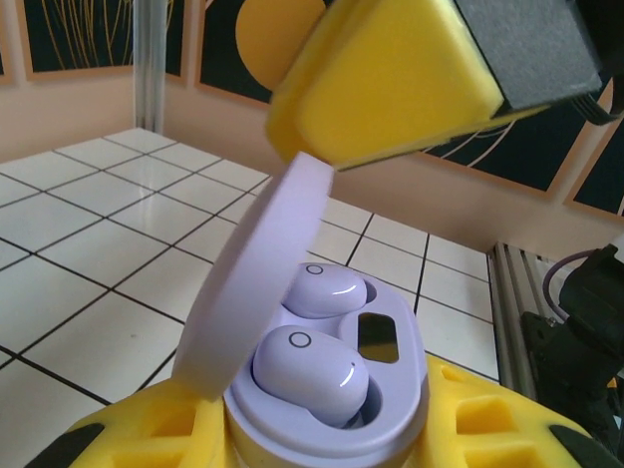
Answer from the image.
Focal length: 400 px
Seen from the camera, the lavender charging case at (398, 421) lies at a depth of 6.4 cm.
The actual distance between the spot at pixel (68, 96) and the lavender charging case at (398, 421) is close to 74.7 cm.
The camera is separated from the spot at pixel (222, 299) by 5.4 cm.
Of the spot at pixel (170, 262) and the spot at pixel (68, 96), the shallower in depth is the spot at pixel (170, 262).
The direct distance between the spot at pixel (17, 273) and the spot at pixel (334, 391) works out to 43.4 cm.
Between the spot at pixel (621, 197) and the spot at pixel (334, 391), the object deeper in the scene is the spot at pixel (621, 197).
